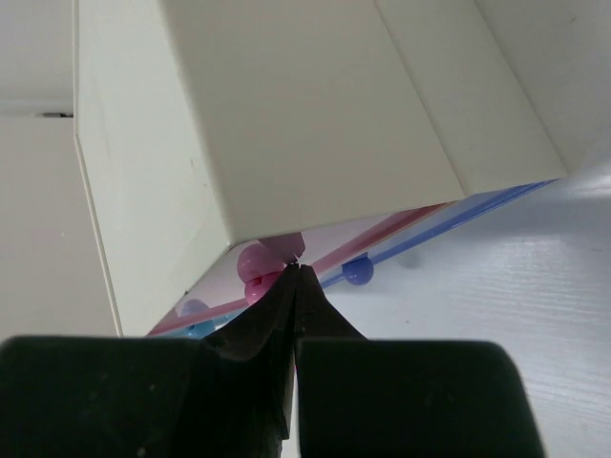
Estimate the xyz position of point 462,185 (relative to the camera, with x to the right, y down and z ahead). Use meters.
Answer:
(0.046, -0.012, 0.115)

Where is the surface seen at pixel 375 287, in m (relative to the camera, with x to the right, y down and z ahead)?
(0.045, 0.045, 0.276)

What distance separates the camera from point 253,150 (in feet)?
0.267

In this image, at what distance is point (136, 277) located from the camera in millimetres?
168

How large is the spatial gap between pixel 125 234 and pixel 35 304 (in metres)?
0.624

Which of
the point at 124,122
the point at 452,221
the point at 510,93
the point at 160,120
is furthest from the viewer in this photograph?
the point at 452,221

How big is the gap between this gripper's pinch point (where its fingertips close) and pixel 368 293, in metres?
0.146

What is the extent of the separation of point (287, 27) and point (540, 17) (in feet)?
0.442

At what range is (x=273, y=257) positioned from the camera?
125 millimetres

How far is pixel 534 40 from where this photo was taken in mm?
170

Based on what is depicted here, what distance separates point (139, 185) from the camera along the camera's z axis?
0.437 ft

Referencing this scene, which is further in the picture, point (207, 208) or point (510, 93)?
point (510, 93)

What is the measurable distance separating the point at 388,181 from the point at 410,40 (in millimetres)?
62

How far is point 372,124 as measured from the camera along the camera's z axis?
4.04 inches

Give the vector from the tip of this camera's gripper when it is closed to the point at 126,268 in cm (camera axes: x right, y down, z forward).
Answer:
(-8.9, 0.2, 3.9)

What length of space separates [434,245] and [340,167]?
15.5 centimetres

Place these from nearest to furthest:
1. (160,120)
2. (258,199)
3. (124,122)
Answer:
(258,199), (160,120), (124,122)

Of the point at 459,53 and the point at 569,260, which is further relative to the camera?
the point at 569,260

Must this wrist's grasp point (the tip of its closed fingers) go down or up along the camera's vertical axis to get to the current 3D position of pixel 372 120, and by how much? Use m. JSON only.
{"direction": "up", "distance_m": 0.048}

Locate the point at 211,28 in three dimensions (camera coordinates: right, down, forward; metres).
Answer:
(-0.024, -0.047, 0.087)

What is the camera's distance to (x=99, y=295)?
695 millimetres

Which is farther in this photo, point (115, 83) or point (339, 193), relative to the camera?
point (115, 83)

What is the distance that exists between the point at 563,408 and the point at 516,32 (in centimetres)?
18.3

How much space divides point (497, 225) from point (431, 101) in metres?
0.101

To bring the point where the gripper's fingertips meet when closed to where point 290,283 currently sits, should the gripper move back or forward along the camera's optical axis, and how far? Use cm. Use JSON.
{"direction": "back", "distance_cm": 3.0}

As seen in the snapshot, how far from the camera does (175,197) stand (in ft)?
0.325

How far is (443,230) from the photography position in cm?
22.0
